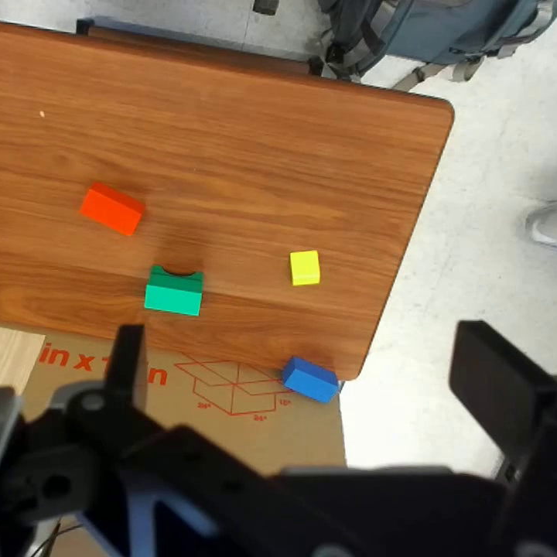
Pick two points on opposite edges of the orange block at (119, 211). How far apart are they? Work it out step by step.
Real size ~ 6.1 cm
Edge pixels: (86, 195), (138, 221)
Apparent size = sqrt((138 - 86)**2 + (221 - 195)**2) = 58 px
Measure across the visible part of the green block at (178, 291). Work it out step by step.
Real size ~ 5.9 cm
Edge pixels: (146, 286), (201, 295)
Apparent size = sqrt((201 - 146)**2 + (295 - 286)**2) = 56 px
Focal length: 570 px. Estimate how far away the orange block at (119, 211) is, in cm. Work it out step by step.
Distance = focal length * real size / apparent size = 570 * 6.1 / 58 = 59.9 cm
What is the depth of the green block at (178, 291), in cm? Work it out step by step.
Distance = focal length * real size / apparent size = 570 * 5.9 / 56 = 60.1 cm
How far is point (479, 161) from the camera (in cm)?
127.4
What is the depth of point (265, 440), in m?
0.619
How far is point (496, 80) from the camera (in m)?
1.196
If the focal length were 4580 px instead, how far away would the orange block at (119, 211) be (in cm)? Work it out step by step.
Distance = focal length * real size / apparent size = 4580 * 6.1 / 58 = 481.7 cm
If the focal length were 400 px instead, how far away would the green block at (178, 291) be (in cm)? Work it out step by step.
Distance = focal length * real size / apparent size = 400 * 5.9 / 56 = 42.1 cm
